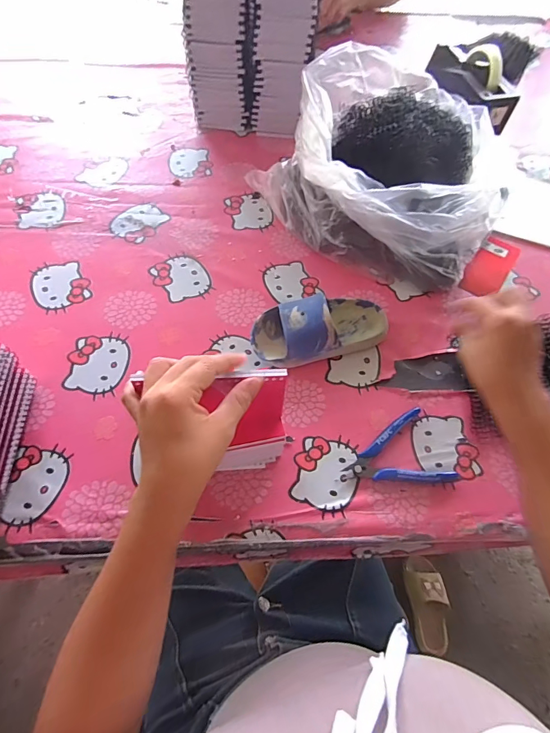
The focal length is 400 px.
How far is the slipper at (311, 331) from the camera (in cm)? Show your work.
Opposite edges: (251, 343), (384, 311)
True size across the view ≈ 17.2 cm
Size in pixels = √((384 − 251)² + (343 − 311)²) = 137 px
Depth = focal length × true size ÷ size in pixels = 400 × 17.2 ÷ 137 = 50.2 cm
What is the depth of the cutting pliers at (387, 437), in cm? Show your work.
Opposite edges: (341, 476), (460, 476)
True size across the view ≈ 13.3 cm
Size in pixels = 460 − 341 = 119 px
Depth = focal length × true size ÷ size in pixels = 400 × 13.3 ÷ 119 = 44.7 cm
